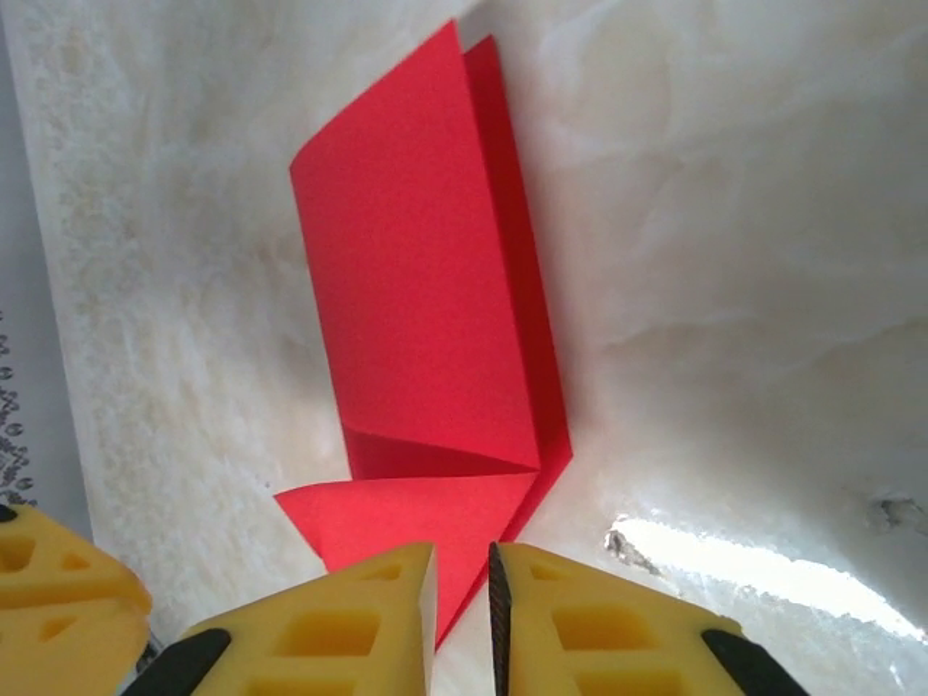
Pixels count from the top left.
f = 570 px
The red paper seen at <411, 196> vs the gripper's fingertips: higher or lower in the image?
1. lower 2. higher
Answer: 2
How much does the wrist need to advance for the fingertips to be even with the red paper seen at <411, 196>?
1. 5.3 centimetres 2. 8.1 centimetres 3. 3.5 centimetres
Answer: 2
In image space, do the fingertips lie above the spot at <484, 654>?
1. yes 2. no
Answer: 1
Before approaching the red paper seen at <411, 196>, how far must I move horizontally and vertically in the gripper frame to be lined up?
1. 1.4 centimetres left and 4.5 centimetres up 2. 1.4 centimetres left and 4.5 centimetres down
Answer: 1
